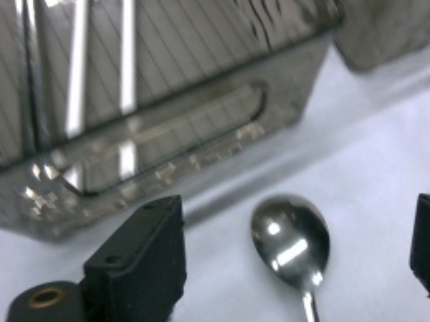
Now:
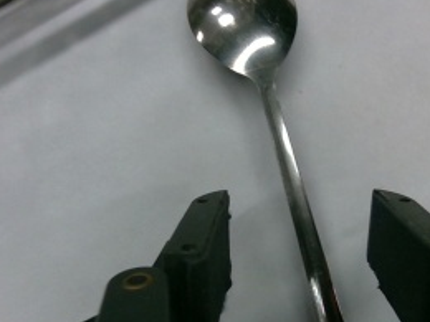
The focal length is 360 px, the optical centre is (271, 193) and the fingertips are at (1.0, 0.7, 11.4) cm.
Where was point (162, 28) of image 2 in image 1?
[229, 235]
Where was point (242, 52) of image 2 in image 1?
[283, 253]
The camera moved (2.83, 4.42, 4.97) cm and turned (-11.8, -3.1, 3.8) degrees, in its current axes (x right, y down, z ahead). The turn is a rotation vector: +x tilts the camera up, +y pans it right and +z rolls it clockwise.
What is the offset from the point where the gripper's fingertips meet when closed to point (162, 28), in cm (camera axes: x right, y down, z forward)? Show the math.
Match in image 1: (229, 235)
Lens distortion: small
With the camera's turn undone = (229, 235) rotated by (11.8, 3.1, -3.8) degrees = (249, 163)
Disparity in y = 163 - 28 = 135 px
Pixels from centre = 163 - 193 = -30 px
Depth = (focal length * move down - pixels from centre * move ahead) / disparity = (360 * 4.42 - (-30) * 4.97) / 135 = (1591.2 - (-149.1)) / 135 = 1740.3 / 135 = 12.9 cm
Right of the camera = (x - centre x) * depth / focal length = (162 - 271) * 12.9 / 360 = -3.9 cm
Down from the camera = (y - centre y) * depth / focal length = (28 - 193) * 12.9 / 360 = -5.9 cm
Offset = (right, down, depth) - fingertips = (-3.9, -5.9, 12.9) - (1.0, 0.7, 11.4) = (-4.9, -6.6, 1.5) cm
Between the fingers? no
